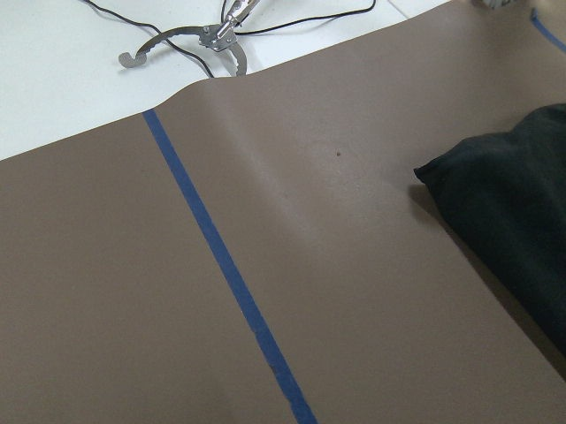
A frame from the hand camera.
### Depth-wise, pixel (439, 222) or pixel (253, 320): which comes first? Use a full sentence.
Weighing pixel (439, 222) against pixel (253, 320) for camera distance, the nearer is pixel (253, 320).

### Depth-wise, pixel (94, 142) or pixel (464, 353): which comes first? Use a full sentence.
Weighing pixel (94, 142) against pixel (464, 353) for camera distance, the nearer is pixel (464, 353).

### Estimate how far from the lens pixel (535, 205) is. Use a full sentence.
The camera's distance to pixel (535, 205) comes out to 0.309 meters.

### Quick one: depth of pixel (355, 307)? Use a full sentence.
The estimated depth of pixel (355, 307) from the camera is 0.269 meters.

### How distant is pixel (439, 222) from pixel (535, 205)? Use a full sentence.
Pixel (535, 205) and pixel (439, 222) are 0.075 meters apart.

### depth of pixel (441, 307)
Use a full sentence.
The range from the camera to pixel (441, 307) is 0.271 meters.

